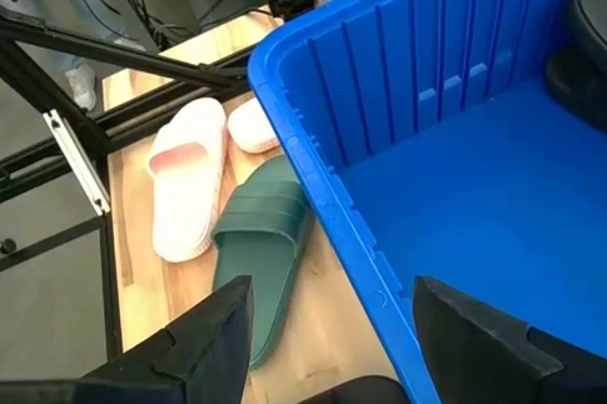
**From where this photo was taken, how far away is the bin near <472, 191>?**
I'd say 452 mm.

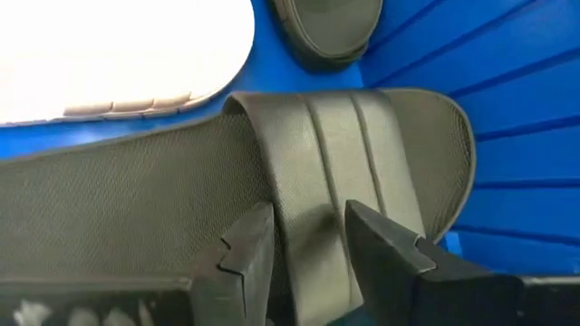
**From where this photo was taken, how far away is the black slide near <327, 26>?**
I'd say 216 mm.

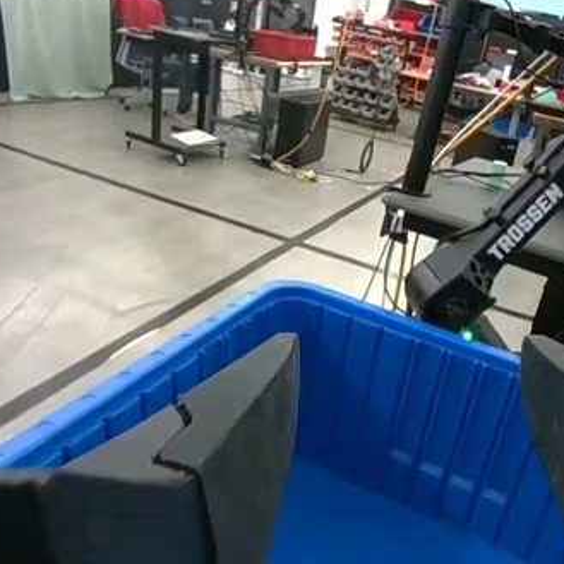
**From where this photo was taken, how far away is the bin near <388, 402>?**
I'd say 535 mm.

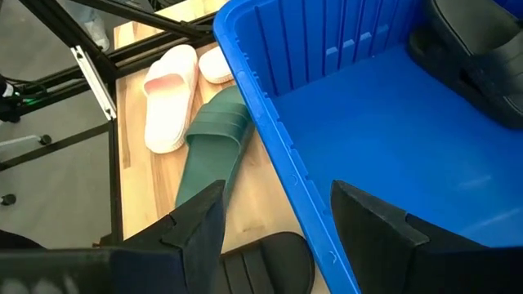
**From where this photo was taken, how far away is the bin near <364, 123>?**
I'd say 446 mm.

